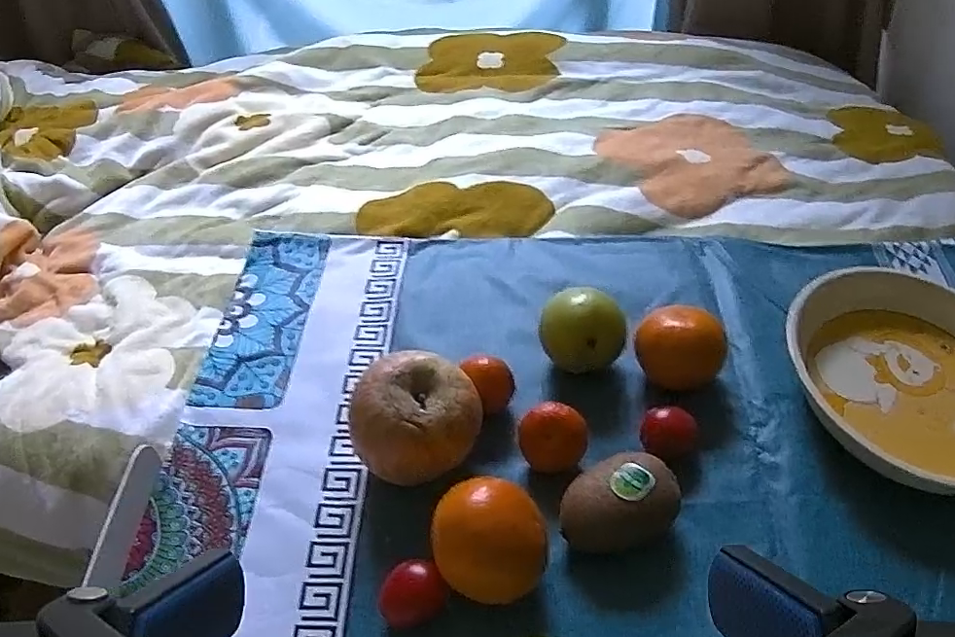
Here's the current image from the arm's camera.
After a quarter turn counterclockwise, is the wrinkled apple below or above the kiwi?
Below
On a mirror-reversed display of this view, which side of the kiwi would the wrinkled apple show up on, left or right?
Right
